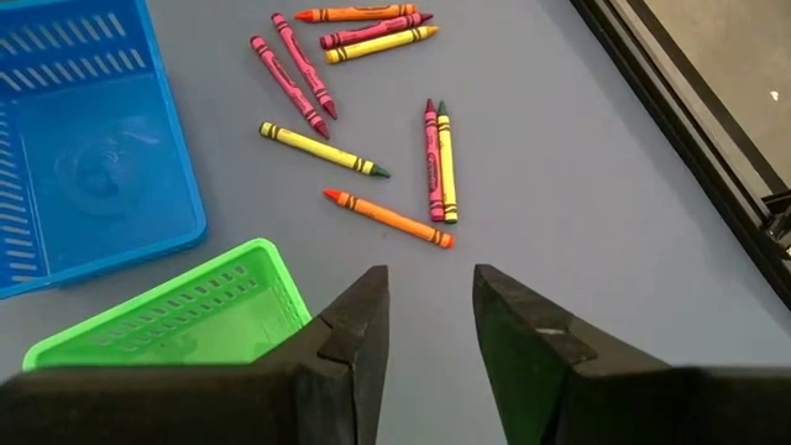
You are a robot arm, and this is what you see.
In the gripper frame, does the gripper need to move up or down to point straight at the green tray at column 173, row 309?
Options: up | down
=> down
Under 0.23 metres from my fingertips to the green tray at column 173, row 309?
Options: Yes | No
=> Yes
